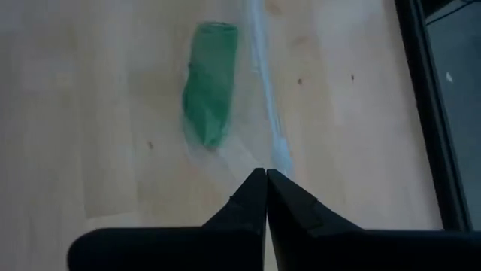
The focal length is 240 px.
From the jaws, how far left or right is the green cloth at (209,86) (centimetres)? Estimate: 4.5 cm left.
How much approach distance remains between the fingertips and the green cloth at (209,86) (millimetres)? That'd be 156 mm.
